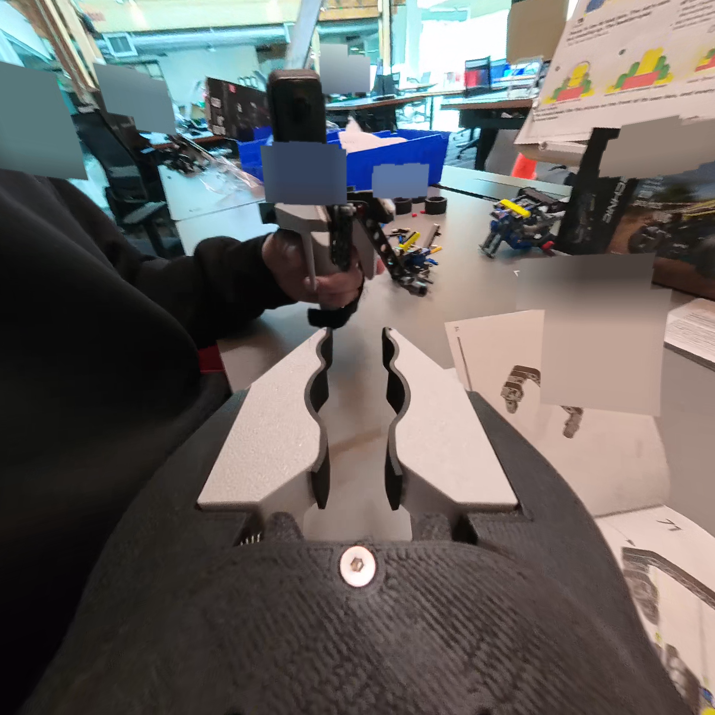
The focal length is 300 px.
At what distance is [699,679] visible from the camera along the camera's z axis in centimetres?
12.1

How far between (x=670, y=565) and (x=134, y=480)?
0.280 meters

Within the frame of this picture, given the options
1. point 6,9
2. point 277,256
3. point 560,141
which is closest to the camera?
point 277,256

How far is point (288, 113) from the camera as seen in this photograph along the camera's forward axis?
0.768 feet

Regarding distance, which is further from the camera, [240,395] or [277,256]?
[277,256]

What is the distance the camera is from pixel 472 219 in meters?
0.546

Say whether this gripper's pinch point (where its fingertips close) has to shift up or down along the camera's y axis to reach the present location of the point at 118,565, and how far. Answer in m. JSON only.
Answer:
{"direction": "down", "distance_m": 0.051}

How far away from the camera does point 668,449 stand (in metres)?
0.200

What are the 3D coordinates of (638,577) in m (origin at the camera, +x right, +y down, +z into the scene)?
(0.135, 0.105, 0.144)

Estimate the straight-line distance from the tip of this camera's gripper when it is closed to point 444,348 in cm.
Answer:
16.7

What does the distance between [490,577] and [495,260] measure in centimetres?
44.5

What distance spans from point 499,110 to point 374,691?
2.608 meters

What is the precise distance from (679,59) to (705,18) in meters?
0.036

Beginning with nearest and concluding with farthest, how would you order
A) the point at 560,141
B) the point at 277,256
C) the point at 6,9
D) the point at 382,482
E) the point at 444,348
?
the point at 382,482 < the point at 277,256 < the point at 444,348 < the point at 560,141 < the point at 6,9

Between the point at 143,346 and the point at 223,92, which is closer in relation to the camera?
the point at 143,346

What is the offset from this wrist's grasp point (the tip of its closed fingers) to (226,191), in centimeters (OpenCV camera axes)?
(-38.7, -47.3, 73.1)

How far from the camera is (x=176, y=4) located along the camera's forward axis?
4.157 m

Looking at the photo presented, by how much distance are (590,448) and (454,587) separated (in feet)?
0.586

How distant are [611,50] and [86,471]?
2.348 ft

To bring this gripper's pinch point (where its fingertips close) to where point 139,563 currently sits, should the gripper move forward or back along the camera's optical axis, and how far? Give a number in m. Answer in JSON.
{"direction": "back", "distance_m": 0.099}

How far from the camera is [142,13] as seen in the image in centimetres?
412.9

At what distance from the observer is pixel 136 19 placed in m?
4.154

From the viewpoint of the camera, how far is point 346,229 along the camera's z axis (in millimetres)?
145

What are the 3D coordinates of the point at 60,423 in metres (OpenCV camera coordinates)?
(-0.152, 0.034, 0.154)

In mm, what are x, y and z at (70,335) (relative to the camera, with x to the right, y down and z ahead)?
(-164, -13, 171)

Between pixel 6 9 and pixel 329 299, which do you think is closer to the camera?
pixel 329 299

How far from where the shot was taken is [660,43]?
0.363m
